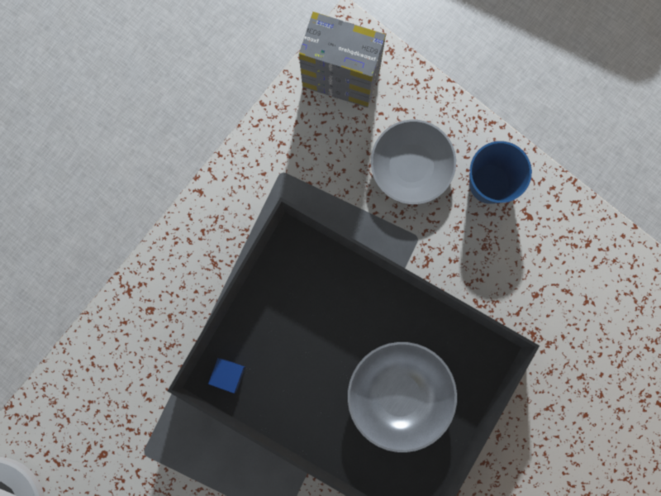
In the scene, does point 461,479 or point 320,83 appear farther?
point 320,83

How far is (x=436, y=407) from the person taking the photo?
1.643 meters

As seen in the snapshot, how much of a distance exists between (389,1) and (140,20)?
0.510m

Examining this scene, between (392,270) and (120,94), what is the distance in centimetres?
94.5

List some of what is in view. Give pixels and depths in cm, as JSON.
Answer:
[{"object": "cup", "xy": [499, 173], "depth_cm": 169.1}]

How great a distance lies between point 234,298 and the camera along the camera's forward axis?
65.60 inches

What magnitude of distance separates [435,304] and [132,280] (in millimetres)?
438

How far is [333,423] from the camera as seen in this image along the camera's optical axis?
5.443 ft

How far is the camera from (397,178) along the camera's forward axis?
1.691 metres

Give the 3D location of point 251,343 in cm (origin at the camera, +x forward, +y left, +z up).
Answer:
(167.0, 11.3, -13.7)

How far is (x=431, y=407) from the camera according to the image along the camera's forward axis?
1.649 m

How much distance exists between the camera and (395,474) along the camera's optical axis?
165.2cm

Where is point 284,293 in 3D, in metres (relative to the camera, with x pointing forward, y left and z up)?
(1.676, 0.066, -0.065)

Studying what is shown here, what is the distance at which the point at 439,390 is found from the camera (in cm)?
164.3

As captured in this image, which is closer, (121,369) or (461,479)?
(461,479)

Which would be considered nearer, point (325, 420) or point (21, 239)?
point (325, 420)

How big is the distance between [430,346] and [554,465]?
0.800ft

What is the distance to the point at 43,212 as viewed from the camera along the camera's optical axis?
7.666 ft
